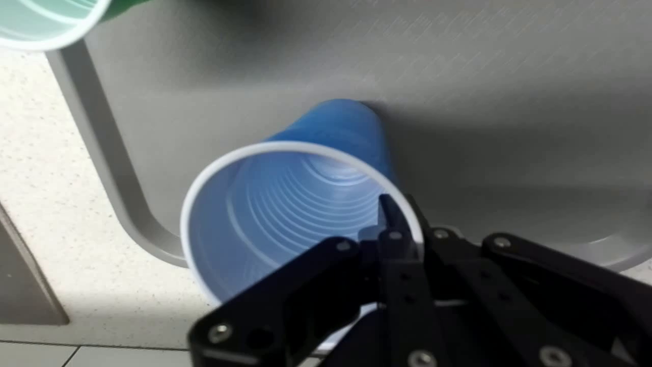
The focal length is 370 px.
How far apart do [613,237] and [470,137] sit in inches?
5.24

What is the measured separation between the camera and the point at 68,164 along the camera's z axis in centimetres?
30.5

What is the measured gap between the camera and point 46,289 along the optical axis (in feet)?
1.262

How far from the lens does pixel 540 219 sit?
271 mm

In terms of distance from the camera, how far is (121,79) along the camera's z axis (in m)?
0.260

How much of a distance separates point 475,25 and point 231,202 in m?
0.169

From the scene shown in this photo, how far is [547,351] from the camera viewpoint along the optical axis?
71 mm

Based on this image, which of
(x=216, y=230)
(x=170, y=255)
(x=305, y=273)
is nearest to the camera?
(x=305, y=273)

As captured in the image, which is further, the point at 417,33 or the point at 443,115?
the point at 443,115

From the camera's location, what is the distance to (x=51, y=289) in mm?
387

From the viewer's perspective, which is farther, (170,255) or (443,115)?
(170,255)

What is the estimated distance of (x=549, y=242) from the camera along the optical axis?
280mm

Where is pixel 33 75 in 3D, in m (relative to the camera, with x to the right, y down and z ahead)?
(-0.215, -0.076, 0.270)

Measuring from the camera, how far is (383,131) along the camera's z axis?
0.244 metres

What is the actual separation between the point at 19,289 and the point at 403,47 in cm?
45.0

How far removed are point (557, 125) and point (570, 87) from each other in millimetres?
25

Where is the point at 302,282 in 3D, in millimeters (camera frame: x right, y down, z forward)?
(-7, 28, 102)

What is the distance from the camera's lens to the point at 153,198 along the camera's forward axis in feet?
1.009

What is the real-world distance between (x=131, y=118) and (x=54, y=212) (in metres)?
0.140

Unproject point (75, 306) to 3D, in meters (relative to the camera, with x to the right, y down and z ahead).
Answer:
(-0.271, 0.136, 0.397)

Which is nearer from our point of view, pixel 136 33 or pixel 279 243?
pixel 279 243

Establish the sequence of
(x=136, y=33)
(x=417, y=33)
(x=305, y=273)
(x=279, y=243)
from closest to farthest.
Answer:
(x=305, y=273) < (x=279, y=243) < (x=417, y=33) < (x=136, y=33)

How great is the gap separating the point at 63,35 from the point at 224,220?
91 millimetres
